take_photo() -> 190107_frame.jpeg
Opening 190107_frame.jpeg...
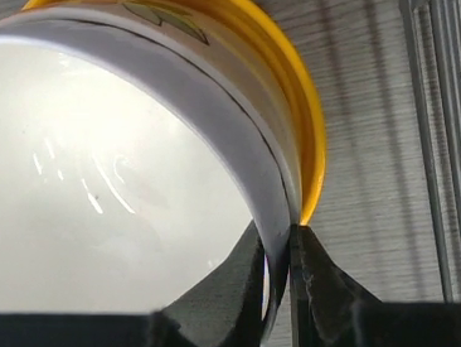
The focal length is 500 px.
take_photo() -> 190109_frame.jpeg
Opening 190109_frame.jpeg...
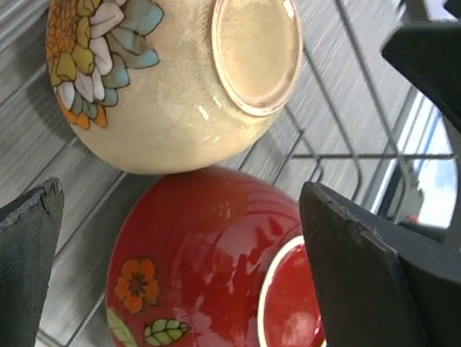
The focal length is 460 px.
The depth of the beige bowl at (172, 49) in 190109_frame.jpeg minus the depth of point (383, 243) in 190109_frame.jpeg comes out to five centimetres.
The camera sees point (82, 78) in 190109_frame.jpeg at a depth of sixteen centimetres.
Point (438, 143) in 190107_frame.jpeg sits twenty centimetres from the camera.
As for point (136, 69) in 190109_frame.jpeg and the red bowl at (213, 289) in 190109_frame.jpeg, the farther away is the red bowl at (213, 289) in 190109_frame.jpeg.
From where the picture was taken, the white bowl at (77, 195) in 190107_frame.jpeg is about nineteen centimetres away.
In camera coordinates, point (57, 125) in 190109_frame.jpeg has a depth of twenty centimetres.
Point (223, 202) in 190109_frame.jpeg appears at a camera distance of twenty centimetres.
